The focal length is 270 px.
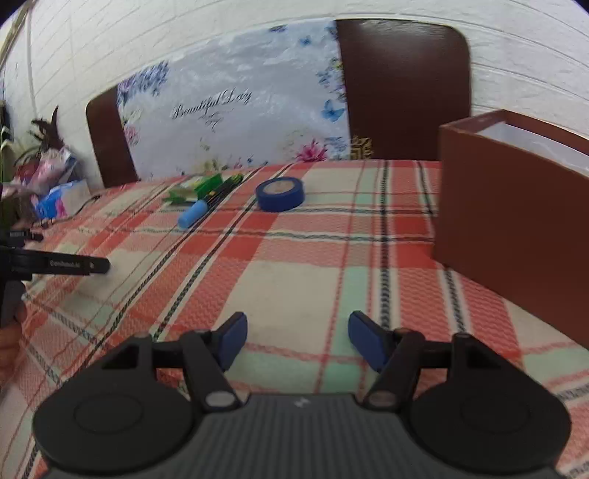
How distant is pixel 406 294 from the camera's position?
0.577 feet

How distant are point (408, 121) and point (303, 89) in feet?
0.543

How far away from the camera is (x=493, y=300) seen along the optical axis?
0.160 metres

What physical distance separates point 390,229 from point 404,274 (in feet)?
0.204

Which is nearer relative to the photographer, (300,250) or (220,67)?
(300,250)

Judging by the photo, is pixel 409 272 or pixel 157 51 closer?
pixel 409 272

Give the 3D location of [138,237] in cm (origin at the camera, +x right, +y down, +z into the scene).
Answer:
(-19.3, -2.8, 28.8)

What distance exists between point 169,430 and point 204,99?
1.586ft

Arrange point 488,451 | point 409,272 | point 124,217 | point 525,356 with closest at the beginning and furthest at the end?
point 488,451 → point 525,356 → point 409,272 → point 124,217

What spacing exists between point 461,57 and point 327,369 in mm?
444

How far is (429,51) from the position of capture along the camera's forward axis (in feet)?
0.937

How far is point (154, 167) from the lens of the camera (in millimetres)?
494

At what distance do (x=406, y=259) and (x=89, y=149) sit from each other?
0.749m

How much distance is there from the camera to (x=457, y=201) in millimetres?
161

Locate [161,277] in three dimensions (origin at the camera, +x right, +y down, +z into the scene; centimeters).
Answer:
(-12.0, 1.4, 21.8)

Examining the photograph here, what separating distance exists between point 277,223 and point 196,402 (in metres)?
0.224

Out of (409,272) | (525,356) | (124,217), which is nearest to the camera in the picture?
(525,356)

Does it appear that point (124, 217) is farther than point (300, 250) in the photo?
Yes

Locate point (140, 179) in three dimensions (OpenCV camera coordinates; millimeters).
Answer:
(-354, -179, 520)

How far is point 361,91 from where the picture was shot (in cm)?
34.8

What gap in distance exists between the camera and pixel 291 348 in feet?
0.504

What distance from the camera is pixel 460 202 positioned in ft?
0.523

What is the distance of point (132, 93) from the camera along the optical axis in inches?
15.71
